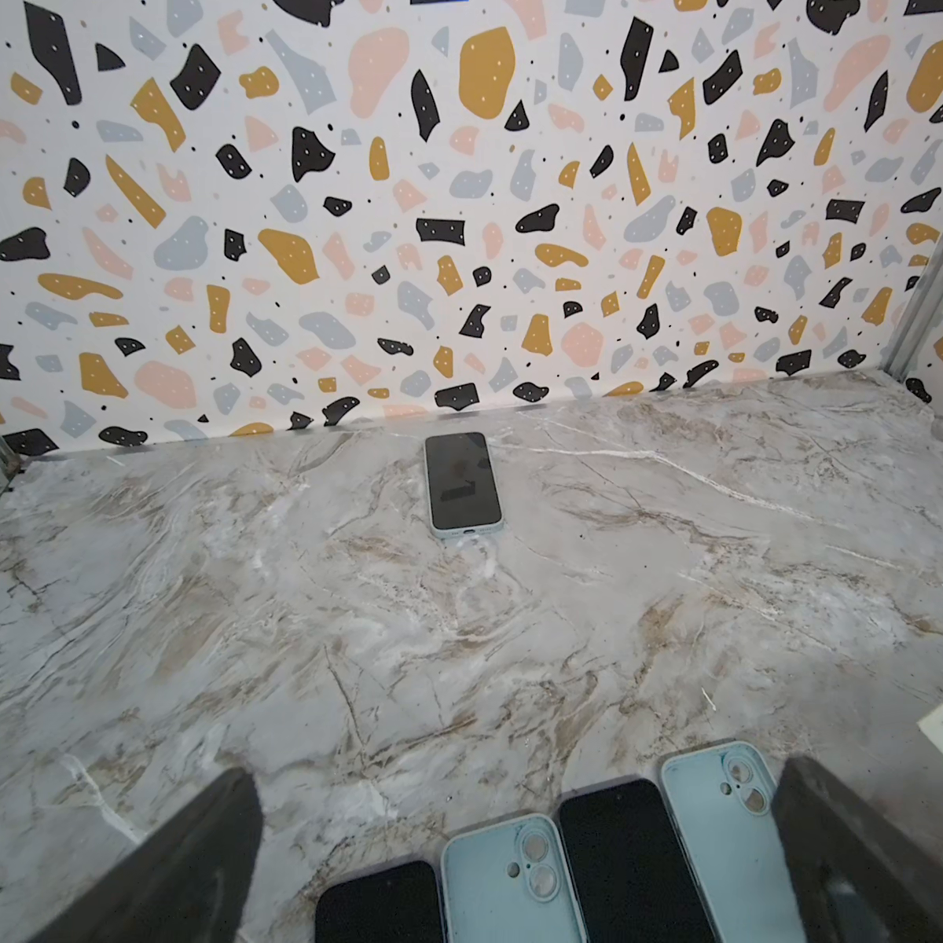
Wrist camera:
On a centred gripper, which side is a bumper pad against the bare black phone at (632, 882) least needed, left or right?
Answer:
Left
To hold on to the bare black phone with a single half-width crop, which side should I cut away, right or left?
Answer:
Left
